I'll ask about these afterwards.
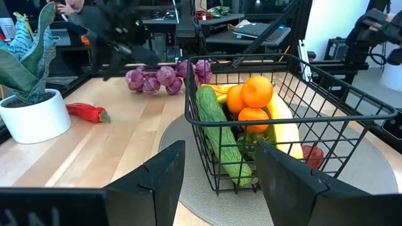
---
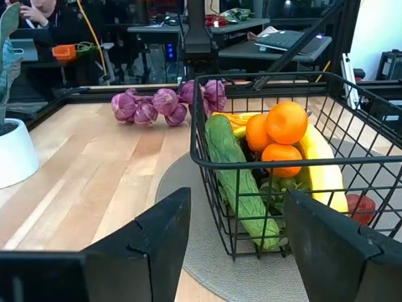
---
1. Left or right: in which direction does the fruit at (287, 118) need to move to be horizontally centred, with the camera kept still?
left
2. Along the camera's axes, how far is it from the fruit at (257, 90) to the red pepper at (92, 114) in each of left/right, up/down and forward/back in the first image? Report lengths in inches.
left by 12.3 / down by 1.3 / forward by 5.8
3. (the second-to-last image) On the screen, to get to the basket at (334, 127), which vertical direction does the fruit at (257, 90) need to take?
down
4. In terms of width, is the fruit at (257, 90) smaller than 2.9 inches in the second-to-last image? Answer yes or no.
Yes
